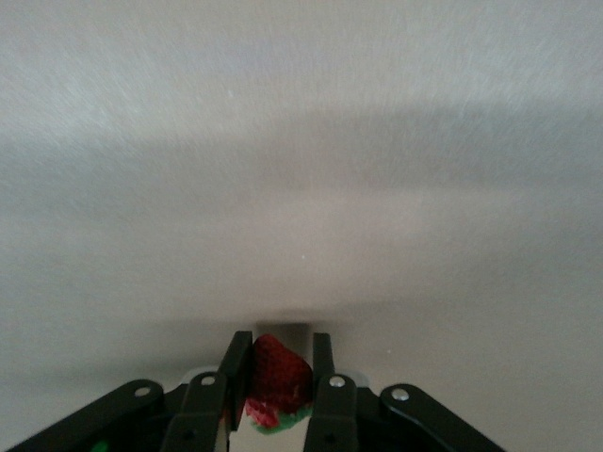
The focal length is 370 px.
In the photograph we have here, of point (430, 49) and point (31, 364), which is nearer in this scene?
point (430, 49)

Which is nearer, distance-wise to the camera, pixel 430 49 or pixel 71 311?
pixel 430 49

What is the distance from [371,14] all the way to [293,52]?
0.03 metres

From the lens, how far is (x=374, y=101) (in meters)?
0.14

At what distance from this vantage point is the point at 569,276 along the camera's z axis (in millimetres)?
157

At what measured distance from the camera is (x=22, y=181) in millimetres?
145

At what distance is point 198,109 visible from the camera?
138 mm

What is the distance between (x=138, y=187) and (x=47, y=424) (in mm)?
128

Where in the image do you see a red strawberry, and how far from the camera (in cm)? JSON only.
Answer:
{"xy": [278, 378], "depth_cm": 13.8}

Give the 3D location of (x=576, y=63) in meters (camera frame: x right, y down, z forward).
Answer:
(0.101, -0.062, 0.134)

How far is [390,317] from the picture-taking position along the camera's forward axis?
16.1 centimetres

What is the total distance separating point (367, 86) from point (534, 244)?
0.10 meters

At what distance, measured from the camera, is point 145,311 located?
0.16 meters

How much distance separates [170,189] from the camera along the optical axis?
14.6cm

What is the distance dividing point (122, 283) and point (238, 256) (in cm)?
5.3

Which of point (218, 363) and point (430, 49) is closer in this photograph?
point (430, 49)

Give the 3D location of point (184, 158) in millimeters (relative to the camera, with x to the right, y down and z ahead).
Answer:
(-47, -28, 143)

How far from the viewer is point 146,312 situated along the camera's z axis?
16.0 cm
